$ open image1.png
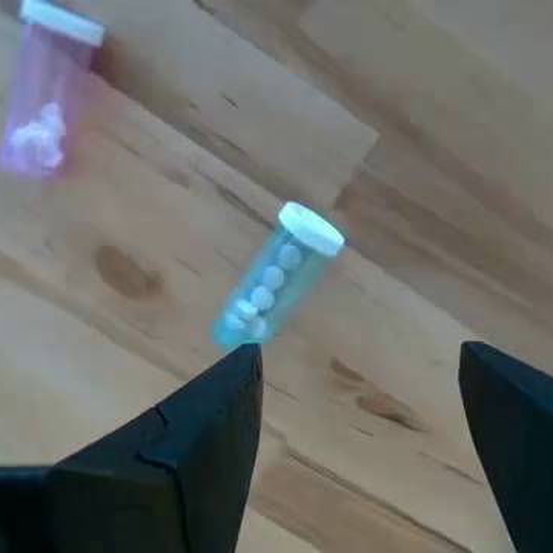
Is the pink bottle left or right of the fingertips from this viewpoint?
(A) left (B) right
(A) left
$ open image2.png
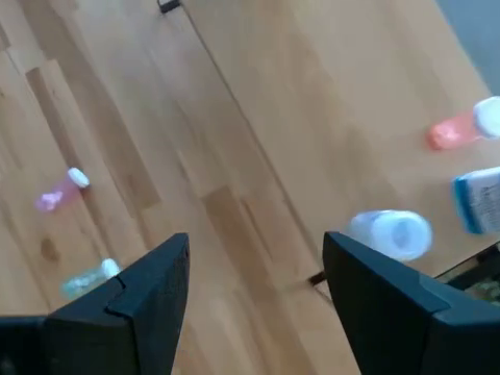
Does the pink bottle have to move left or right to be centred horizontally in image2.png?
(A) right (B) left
(B) left
